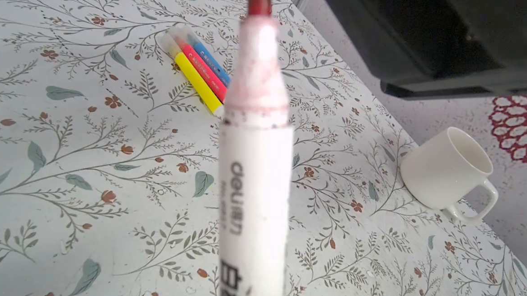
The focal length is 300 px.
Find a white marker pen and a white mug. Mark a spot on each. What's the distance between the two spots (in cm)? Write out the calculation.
White marker pen: pixel (255, 128), depth ~ 5.5 cm
White mug: pixel (447, 165), depth ~ 42.2 cm
Offset across the image ~ 27.2 cm
Depth offset = 42.2 - 5.5 = 36.7 cm
Straight-line distance = sqrt(offset across the image**2 + depth offset**2) = sqrt(27.2**2 + 36.7**2) = 45.7 cm
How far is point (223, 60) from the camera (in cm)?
45.2
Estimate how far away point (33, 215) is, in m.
0.232
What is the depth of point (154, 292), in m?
0.238
